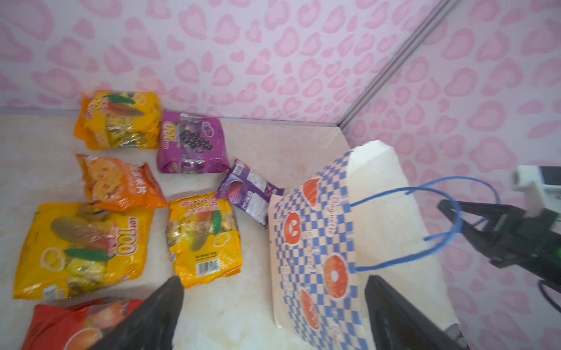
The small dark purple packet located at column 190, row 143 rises 2.7 inches from the table.
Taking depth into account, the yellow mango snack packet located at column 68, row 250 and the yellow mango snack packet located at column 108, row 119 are 10.3 inches apart.
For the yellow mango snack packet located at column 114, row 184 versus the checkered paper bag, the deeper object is the yellow mango snack packet.
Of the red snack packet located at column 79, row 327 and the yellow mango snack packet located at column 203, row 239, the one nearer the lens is the red snack packet.
